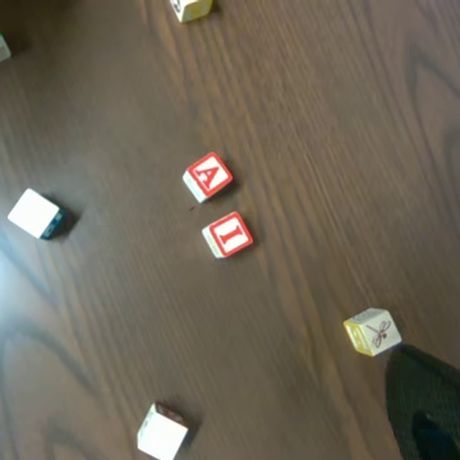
TCP approach offset of the block @ [207, 179]:
10.5 in
required lateral move for the block @ [207, 179]:
right
